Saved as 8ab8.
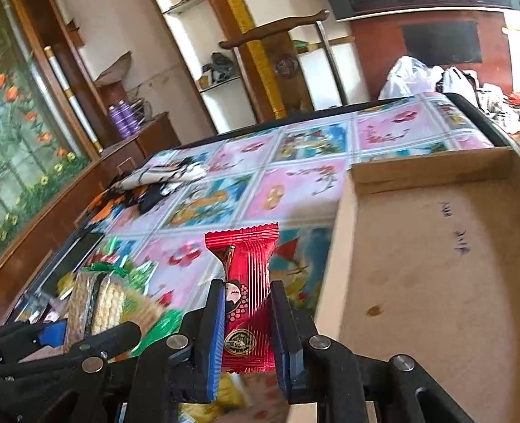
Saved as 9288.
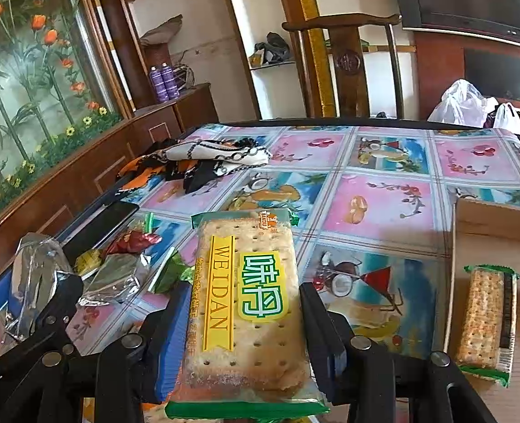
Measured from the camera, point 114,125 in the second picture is 1267 millimeters away.
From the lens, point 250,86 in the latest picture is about 1388 millimeters away.
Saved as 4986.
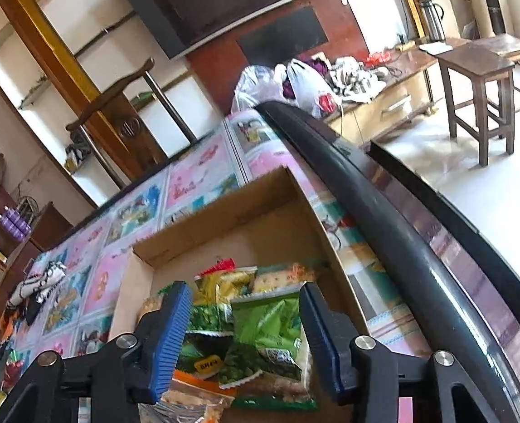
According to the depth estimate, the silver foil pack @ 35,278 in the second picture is 147 millimeters from the camera.
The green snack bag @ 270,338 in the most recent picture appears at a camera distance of 134 millimeters.
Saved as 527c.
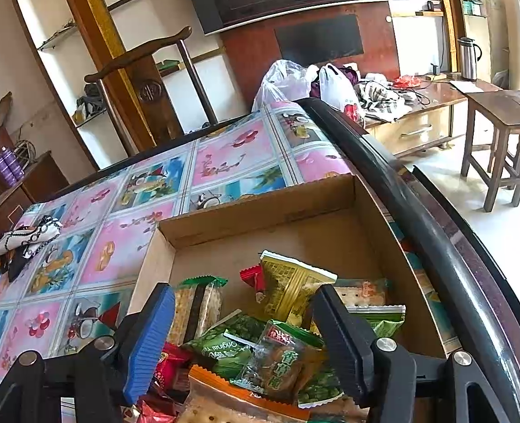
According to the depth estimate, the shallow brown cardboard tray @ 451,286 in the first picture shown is 174 millimeters from the camera.
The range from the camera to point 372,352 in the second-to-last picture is 69 millimeters.
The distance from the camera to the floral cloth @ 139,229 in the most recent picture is 352 millimeters.
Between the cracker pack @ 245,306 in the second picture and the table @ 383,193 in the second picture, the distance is 287 millimeters.
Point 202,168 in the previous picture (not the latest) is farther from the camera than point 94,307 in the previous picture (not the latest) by 135 millimeters.
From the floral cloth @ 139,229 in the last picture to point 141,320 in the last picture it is 294 millimeters.
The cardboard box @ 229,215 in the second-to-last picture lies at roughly 292 millimeters from the camera.
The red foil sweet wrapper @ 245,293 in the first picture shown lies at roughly 114 millimeters from the camera.
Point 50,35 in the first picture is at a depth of 1088 millimeters.
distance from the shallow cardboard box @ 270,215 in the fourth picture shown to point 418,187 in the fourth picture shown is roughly 170 millimeters
